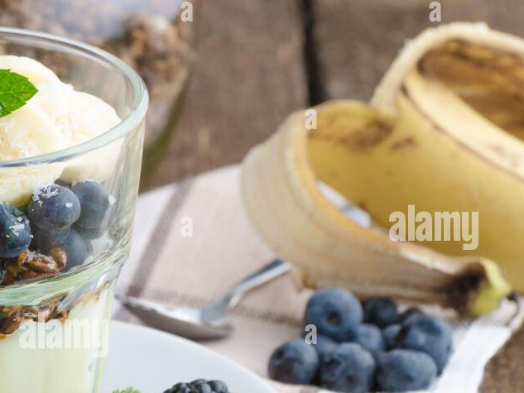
Between the spot at column 63, row 160 and the metal spoon seen at column 202, row 316, the one that comes first in depth is the spot at column 63, row 160.
Depth-wise, of the spot at column 223, row 155 and the banana slice seen at column 0, row 149, the nearer is the banana slice seen at column 0, row 149.
Looking through the camera, the spot at column 367, row 26 is about 887 mm away.
The spot at column 63, row 160 lies at a distance from the banana slice seen at column 0, row 149 of about 17 mm.
